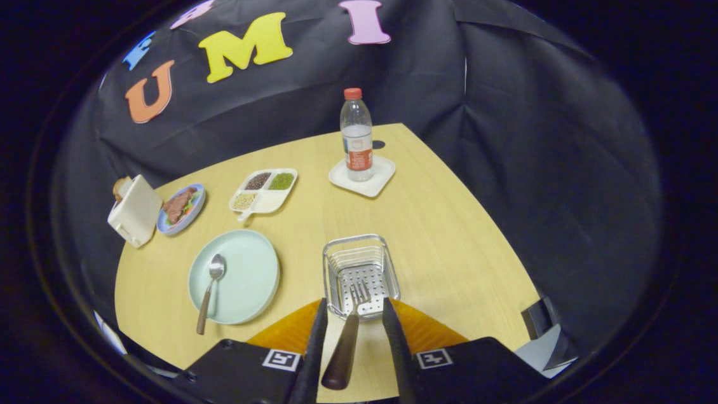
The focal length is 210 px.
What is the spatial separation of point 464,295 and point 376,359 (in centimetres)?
16.0

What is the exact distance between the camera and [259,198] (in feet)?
1.42

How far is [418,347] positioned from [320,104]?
0.86 metres

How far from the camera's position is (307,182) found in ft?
1.58

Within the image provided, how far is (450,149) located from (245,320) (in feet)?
3.52

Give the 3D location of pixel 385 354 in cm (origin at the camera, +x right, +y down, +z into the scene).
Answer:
(3.2, 21.4, 18.0)

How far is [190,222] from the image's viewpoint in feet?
1.31

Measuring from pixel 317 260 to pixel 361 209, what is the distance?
0.14 metres

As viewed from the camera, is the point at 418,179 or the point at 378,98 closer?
the point at 418,179

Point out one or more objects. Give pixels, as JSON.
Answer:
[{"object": "wire holder", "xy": [359, 268]}, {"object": "fork", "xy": [349, 335]}]

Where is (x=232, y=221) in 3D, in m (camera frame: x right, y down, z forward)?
(-0.288, 0.046, 0.400)

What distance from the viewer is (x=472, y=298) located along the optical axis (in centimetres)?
23.1

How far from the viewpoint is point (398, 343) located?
76mm

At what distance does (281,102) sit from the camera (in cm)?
66.8

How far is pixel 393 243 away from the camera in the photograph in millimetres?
328

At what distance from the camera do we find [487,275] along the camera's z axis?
25.6cm

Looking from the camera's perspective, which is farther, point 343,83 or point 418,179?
point 343,83

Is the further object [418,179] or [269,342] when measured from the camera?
[418,179]
